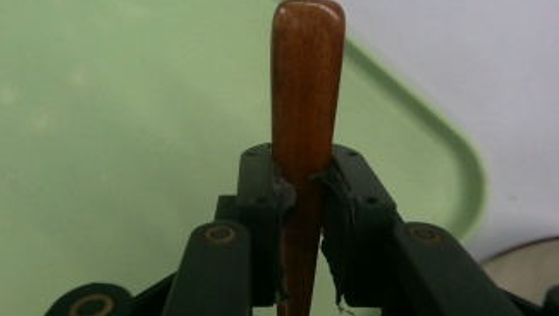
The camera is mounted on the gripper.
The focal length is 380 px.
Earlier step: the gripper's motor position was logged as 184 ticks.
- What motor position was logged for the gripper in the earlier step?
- The gripper's motor position was logged as 184 ticks.
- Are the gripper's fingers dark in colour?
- Yes, they are dark.
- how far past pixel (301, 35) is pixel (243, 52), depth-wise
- I'd say 117 mm.
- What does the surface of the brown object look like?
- It looks smooth and slightly shiny, with a wood-like finish.
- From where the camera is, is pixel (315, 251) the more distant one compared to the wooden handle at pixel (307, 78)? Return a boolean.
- true
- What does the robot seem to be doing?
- The gripper seems to be holding a brown wooden handle over a green tray.
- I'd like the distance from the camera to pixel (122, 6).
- Somewhere near 202 mm.
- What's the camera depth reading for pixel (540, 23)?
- Close to 195 mm.
